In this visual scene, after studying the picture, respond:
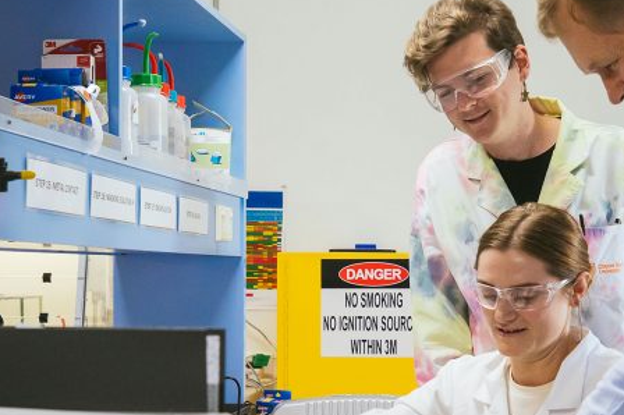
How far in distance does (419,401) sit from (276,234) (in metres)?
2.11

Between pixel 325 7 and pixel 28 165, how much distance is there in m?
2.83

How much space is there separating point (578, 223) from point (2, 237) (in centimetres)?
109

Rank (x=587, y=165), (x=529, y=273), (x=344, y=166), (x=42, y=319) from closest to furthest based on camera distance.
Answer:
(x=529, y=273)
(x=587, y=165)
(x=42, y=319)
(x=344, y=166)

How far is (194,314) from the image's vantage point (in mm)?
3124

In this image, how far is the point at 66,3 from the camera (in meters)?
2.11

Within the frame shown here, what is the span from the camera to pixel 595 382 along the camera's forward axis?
1910 millimetres

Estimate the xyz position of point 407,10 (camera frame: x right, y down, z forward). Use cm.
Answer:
(36, -75, 429)

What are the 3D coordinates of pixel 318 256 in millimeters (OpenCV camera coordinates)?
(18, 146, 3282)

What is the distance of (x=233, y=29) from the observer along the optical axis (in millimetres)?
3059

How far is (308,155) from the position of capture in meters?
4.28

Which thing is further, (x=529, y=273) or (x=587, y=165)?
(x=587, y=165)

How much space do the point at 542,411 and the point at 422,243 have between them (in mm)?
589

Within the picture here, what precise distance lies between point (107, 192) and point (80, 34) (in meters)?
0.34

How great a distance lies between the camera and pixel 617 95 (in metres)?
1.63

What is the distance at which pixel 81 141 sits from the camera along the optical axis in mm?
1818

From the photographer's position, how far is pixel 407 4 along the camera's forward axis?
430 centimetres

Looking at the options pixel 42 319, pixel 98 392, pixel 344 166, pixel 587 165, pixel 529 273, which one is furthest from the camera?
pixel 344 166

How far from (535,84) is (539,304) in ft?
8.02

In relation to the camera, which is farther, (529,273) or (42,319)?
(42,319)

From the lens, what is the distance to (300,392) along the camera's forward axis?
3262 millimetres

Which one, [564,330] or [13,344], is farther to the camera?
[564,330]

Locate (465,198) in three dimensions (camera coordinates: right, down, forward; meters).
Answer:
(0.32, -0.02, 2.33)
